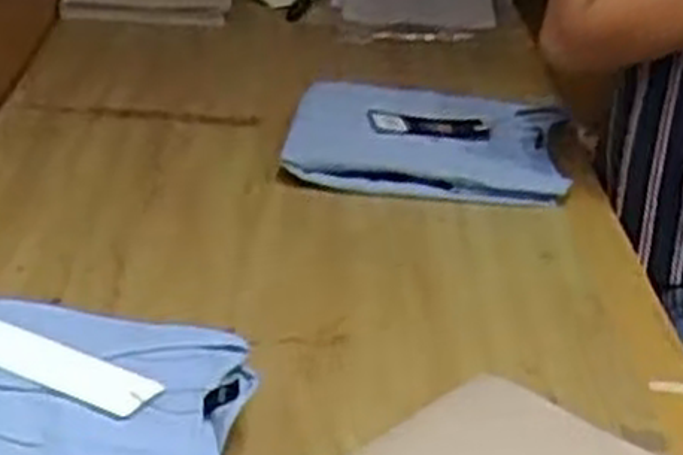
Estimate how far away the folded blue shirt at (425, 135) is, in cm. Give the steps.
Opposite edges: (279, 153), (571, 183)
True size ≈ 29.6 cm
Apparent size = √((571 - 279)² + (183 - 153)²) = 294 px
Focal length ≈ 1160 px
Depth = focal length · true size / apparent size = 1160 · 29.6 / 294 = 116.8 cm
